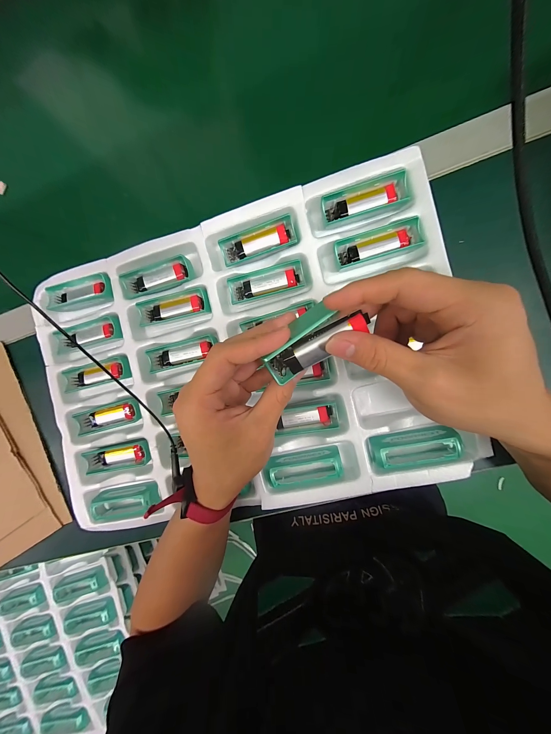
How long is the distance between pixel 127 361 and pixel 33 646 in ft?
1.656

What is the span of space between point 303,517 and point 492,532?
208mm

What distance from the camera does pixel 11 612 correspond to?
15.67 inches

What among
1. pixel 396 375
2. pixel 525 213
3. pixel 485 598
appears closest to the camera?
pixel 396 375

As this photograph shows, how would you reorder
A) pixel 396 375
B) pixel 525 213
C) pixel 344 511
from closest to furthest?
pixel 396 375, pixel 525 213, pixel 344 511

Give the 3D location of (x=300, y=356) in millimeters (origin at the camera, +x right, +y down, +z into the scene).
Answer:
(16, -7, 158)

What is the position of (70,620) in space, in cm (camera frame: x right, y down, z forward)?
(-31.4, 38.7, 37.9)

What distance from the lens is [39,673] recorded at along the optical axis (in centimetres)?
39.4

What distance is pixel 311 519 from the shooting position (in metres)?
0.322

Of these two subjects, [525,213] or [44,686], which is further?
[44,686]

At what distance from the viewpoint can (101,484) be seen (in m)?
0.294

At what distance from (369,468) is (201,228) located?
0.996 ft

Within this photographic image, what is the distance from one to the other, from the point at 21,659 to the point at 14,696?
0.050 meters

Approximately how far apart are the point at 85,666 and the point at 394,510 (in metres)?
0.525

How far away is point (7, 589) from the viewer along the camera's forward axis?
40.6 centimetres

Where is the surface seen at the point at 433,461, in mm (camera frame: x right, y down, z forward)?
(152, 91, 238)

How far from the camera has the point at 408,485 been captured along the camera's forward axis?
0.791ft

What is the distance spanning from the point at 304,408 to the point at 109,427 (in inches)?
9.36

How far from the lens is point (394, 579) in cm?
22.7

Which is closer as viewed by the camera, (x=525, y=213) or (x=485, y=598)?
(x=525, y=213)

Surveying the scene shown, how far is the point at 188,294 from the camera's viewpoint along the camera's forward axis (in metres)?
0.277

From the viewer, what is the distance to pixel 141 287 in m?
0.285

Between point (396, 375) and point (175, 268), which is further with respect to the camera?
point (175, 268)
